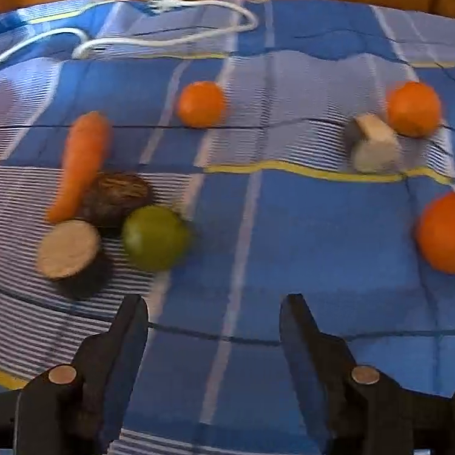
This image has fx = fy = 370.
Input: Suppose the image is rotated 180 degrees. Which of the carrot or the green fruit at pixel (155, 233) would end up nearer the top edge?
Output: The green fruit
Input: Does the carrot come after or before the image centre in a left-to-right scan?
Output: Before
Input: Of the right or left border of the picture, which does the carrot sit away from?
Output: Right
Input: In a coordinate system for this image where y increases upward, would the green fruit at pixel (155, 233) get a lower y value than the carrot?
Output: Yes
